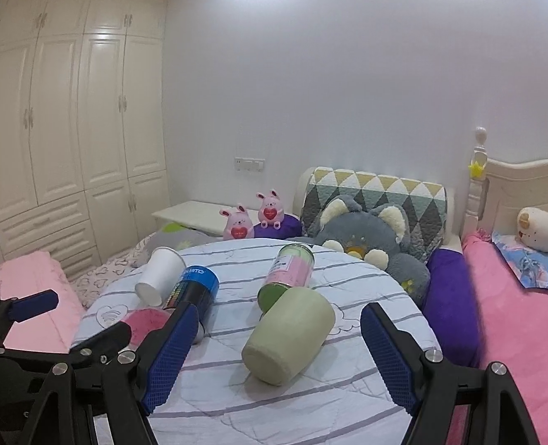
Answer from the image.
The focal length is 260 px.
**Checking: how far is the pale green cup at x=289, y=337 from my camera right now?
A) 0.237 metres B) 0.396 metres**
A

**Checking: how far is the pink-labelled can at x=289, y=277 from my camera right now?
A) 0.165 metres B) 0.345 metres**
B

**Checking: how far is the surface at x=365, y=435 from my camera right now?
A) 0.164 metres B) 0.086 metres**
A

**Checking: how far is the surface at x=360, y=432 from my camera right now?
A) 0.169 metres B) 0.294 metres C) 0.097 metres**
A

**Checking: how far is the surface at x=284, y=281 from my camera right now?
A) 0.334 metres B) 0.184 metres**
A

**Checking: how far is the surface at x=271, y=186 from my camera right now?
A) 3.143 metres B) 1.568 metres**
B

